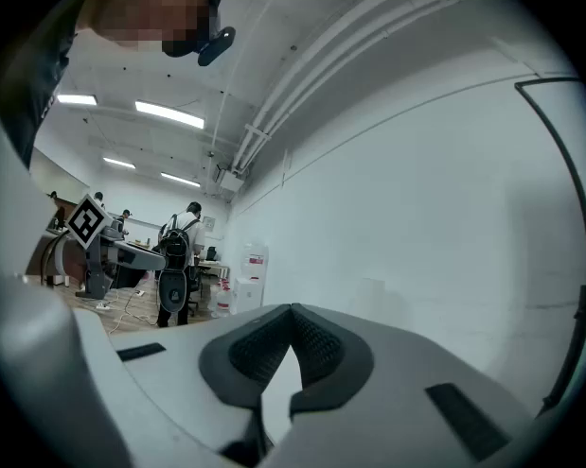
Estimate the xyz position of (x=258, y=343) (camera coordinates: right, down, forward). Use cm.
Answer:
(-2.0, 6.5, 7.1)

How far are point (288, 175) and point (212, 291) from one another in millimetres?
2544

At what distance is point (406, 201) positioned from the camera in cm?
61.5

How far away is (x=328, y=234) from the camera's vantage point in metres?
1.03

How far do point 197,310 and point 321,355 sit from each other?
3.19m

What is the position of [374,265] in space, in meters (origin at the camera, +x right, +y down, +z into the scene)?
(0.434, 0.167, 0.695)

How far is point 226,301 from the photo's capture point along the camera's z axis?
2325 millimetres

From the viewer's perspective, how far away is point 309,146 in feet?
5.33

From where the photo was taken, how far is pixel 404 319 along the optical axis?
490 mm

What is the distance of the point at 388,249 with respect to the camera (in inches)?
25.68

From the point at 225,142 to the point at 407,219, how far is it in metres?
4.01

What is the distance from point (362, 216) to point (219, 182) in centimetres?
434.6

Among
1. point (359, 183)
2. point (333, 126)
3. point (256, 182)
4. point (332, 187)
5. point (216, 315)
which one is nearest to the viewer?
point (359, 183)

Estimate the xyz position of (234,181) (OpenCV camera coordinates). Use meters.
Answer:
(-1.669, -1.510, 3.766)

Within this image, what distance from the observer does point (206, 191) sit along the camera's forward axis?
5257 millimetres

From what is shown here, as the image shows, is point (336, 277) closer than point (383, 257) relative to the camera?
No

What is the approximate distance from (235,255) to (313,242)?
284.0cm

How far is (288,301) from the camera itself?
1.24 metres

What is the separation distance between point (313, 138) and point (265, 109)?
71.3cm

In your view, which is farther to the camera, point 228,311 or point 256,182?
point 256,182

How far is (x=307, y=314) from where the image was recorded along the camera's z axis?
0.09 metres

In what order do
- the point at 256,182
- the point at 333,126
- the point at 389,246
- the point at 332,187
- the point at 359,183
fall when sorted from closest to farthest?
the point at 389,246 → the point at 359,183 → the point at 332,187 → the point at 333,126 → the point at 256,182
